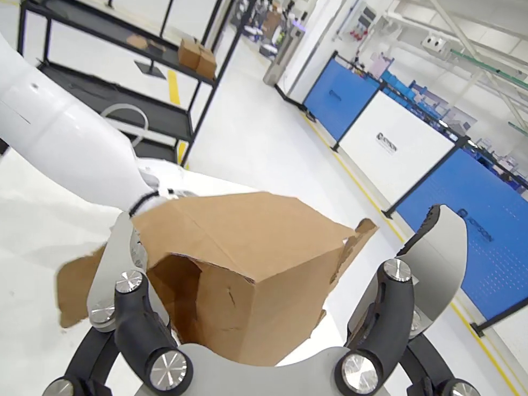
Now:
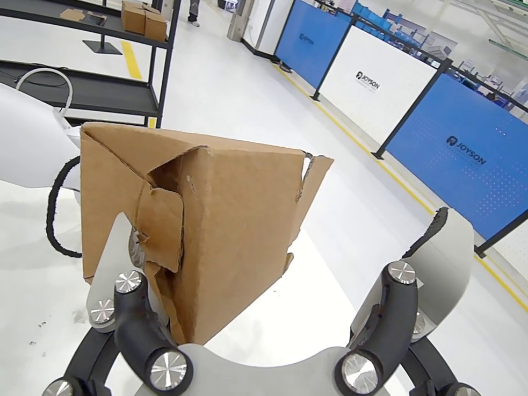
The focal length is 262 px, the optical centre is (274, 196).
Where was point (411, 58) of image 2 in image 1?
[431, 129]
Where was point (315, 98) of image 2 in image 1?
[334, 149]
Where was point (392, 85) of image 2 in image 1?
[409, 151]
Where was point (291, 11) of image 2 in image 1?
[325, 68]
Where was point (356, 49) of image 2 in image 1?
[380, 112]
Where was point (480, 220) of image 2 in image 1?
[482, 298]
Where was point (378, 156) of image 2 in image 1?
[388, 215]
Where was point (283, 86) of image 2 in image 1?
[306, 132]
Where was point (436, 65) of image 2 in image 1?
[454, 139]
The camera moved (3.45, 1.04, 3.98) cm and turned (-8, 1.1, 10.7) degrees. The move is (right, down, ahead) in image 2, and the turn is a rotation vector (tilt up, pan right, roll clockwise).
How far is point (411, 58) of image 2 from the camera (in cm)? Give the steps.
In image 1: (431, 129)
Lens distortion: too large to triangulate
Depth ≈ 244.5 cm
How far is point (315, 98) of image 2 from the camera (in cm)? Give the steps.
In image 1: (334, 149)
Lens distortion: small
Corrected for the turn = (334, 149) rotated by (8, -1.1, -10.7) degrees = (317, 100)
Shift in x = 317 − 315 = 2 px, too small to triangulate
Depth ≈ 329.8 cm
